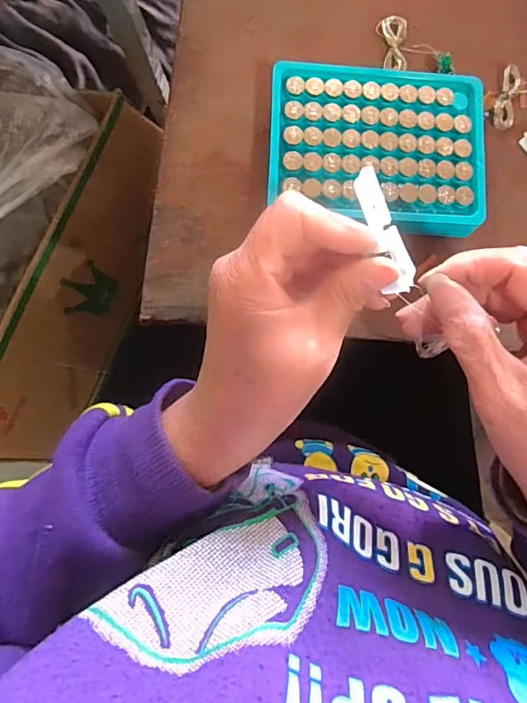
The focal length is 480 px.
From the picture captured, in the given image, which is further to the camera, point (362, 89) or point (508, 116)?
point (508, 116)

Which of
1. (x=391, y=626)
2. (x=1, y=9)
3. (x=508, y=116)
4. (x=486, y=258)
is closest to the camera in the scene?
(x=486, y=258)

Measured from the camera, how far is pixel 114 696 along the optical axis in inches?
7.62

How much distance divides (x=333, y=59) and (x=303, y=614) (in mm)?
313

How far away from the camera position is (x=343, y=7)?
0.963 ft

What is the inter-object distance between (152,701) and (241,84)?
0.311 meters

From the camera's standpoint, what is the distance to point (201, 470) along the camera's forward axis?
0.231 metres

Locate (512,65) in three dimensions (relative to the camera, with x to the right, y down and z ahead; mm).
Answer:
(172, -198, 289)

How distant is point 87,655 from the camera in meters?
0.204

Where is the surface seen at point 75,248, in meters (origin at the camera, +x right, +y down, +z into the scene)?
(-0.206, -0.123, 0.550)

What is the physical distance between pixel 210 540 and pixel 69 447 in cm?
8.5

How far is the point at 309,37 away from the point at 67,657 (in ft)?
1.137

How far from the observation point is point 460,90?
27.0cm

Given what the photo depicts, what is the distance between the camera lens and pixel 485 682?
0.211m

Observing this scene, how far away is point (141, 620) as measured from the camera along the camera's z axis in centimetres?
21.3

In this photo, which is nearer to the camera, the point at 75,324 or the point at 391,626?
the point at 391,626

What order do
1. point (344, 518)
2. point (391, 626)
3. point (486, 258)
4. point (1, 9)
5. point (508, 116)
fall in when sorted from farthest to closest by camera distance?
point (1, 9), point (508, 116), point (344, 518), point (391, 626), point (486, 258)

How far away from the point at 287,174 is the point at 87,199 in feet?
1.146

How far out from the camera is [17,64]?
596 mm

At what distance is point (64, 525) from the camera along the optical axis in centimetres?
24.3

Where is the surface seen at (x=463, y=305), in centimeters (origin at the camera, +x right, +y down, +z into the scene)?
(8.5, -2.1, 19.5)

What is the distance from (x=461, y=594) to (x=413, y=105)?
10.55 inches

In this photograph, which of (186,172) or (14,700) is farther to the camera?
(186,172)
